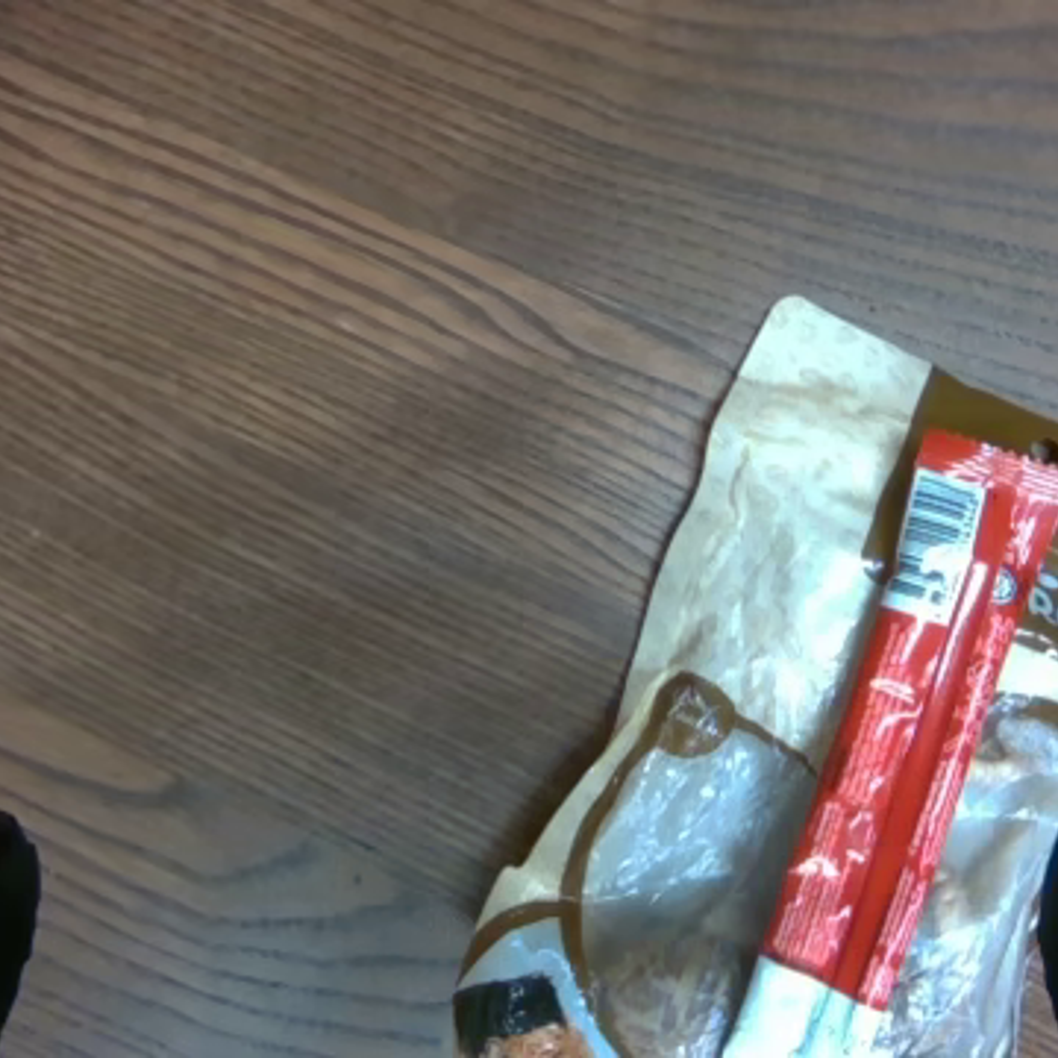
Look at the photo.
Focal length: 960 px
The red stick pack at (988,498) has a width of 27 millimeters.
